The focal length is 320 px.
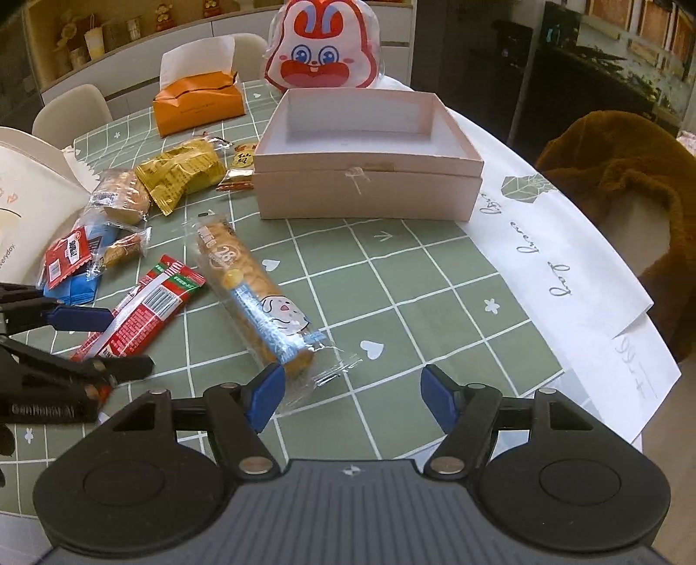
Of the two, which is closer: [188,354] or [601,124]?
[188,354]

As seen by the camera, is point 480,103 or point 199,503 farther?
point 480,103

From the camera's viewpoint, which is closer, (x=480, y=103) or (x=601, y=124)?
(x=601, y=124)

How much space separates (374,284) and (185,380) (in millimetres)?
151

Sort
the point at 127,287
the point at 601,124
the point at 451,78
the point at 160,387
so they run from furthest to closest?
the point at 451,78 > the point at 601,124 > the point at 127,287 > the point at 160,387

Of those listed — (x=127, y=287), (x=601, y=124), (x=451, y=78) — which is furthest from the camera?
(x=451, y=78)

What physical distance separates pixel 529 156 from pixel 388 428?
240.1 cm

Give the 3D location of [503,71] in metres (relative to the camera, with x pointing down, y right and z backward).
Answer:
(-1.513, 1.055, -1.644)

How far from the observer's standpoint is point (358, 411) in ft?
0.598

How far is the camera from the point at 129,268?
254 mm

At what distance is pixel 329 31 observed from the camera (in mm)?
406

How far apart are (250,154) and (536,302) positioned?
0.325m

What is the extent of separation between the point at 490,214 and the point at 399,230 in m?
0.103

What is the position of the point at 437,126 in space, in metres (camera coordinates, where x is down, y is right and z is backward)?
(-0.211, 0.112, -0.361)

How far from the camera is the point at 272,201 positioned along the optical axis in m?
0.273

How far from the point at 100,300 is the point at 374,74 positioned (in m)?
0.519

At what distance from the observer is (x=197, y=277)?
234mm

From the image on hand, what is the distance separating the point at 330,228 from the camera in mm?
280

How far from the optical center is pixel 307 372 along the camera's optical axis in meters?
0.189

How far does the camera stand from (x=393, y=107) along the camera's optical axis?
373 mm

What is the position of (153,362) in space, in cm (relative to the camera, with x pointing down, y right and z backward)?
(4.9, -13.8, -19.7)

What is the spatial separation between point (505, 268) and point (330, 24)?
0.473 meters

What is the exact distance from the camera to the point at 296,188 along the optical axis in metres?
0.263
